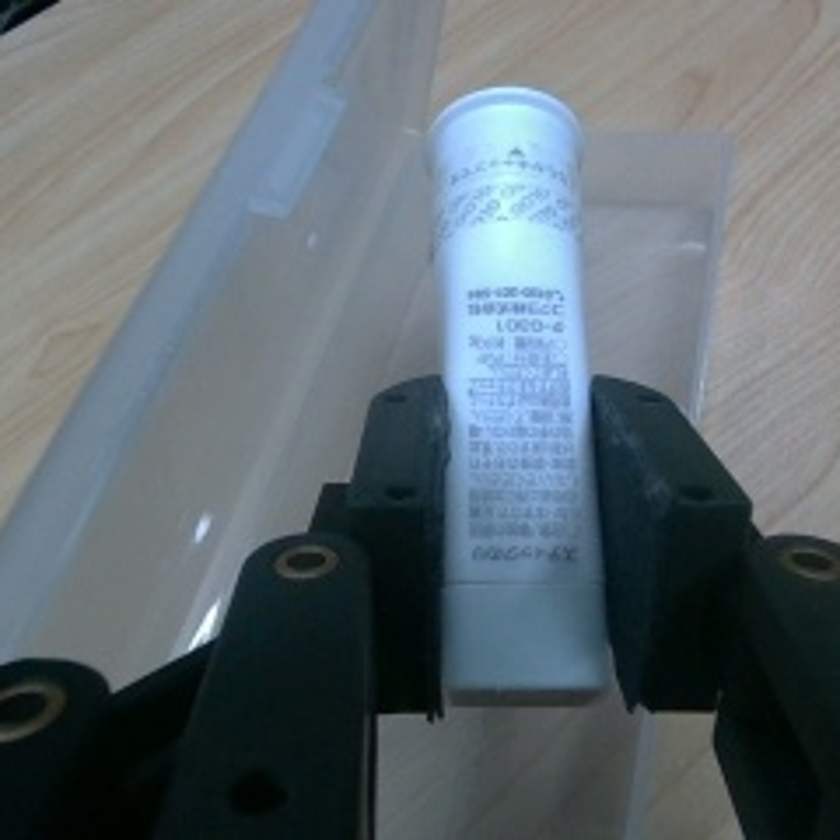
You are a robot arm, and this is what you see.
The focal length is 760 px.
Operator: How wide do my fingers need to spread to hold the white printed plastic tube seen at 523,568 (cm)?
Robot: 1.8 centimetres
